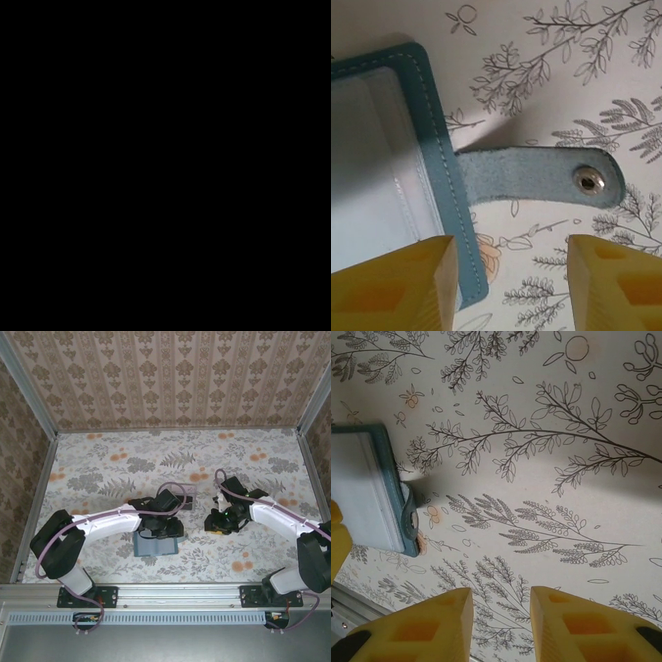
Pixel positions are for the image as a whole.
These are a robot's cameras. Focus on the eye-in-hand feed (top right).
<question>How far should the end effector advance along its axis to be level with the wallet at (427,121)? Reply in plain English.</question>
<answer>The along-axis distance from the fingertips to the wallet at (427,121) works out to 3.6 centimeters.</answer>
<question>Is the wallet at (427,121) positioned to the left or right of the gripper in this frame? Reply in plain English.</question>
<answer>To bring the tool in line with the wallet at (427,121), nudge it left.</answer>
